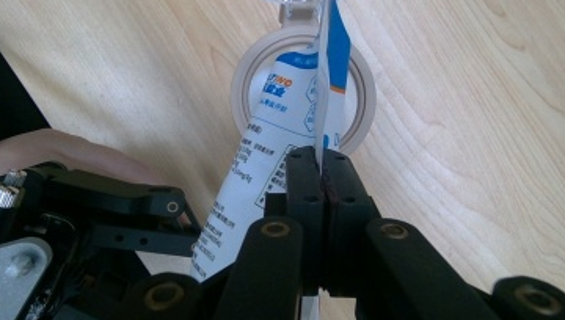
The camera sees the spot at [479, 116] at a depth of 28.3 centimetres.
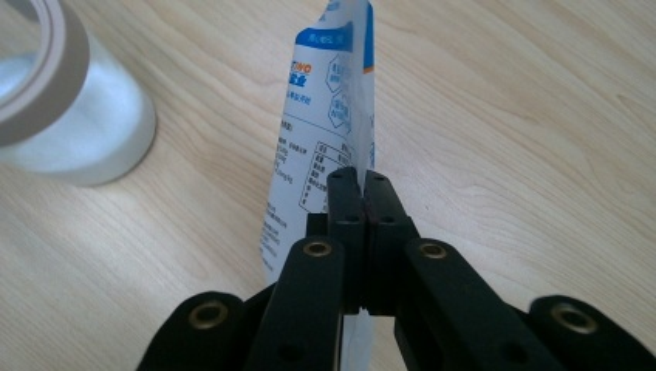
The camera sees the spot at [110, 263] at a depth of 20.2 centimetres.
